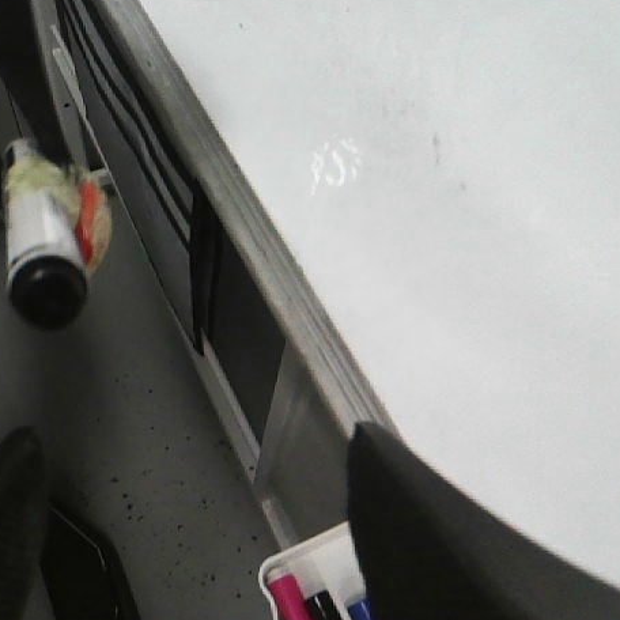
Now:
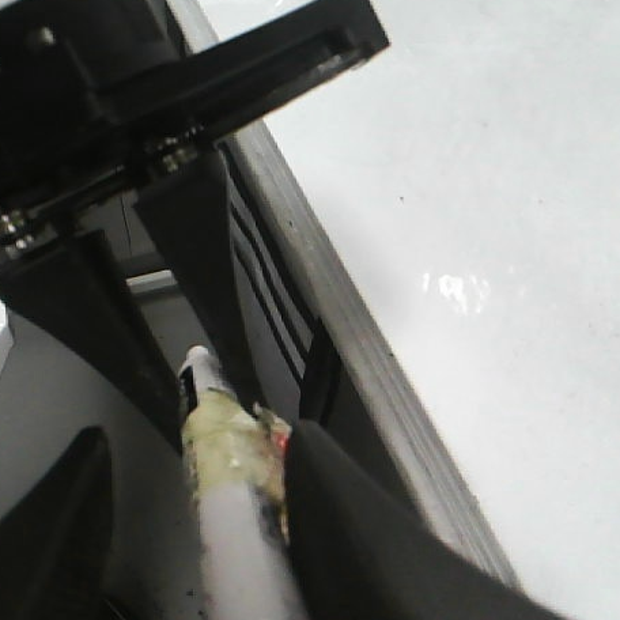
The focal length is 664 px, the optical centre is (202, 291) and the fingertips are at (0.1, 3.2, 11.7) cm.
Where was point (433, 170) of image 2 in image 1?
out of view
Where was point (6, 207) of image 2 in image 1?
out of view
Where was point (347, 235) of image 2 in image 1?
[198, 68]
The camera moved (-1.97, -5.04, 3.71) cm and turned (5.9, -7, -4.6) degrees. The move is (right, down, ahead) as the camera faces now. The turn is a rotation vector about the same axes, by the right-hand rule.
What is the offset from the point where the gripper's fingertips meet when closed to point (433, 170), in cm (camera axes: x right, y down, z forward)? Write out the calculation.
Same point in image 1: out of view, so can't triangulate
Estimated depth ~ 28.4 cm
Right of the camera = (x - centre x) * depth / focal length = (433 - 202) * 28.4 / 664 = 9.9 cm
Down from the camera = (y - centre y) * depth / focal length = (170 - 291) * 28.4 / 664 = -5.2 cm
From the fingertips = (right, down, depth) - fingertips = (9.9, -5.2, 28.4) - (0.1, 3.2, 11.7) = (9.8, -8.4, 16.7) cm
Is that point where the fingertips would close? no
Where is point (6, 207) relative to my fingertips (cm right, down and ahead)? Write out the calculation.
Same point in image 1: out of view, so can't triangulate
Estimated depth ~ 15.1 cm
Right of the camera = (x - centre x) * depth / focal length = (6 - 202) * 15.1 / 664 = -4.5 cm
Down from the camera = (y - centre y) * depth / focal length = (207 - 291) * 15.1 / 664 = -1.9 cm
From the fingertips = (right, down, depth) - fingertips = (-4.5, -1.9, 15.1) - (0.1, 3.2, 11.7) = (-4.6, -5.1, 3.4) cm
Is that point where the fingertips would close? no
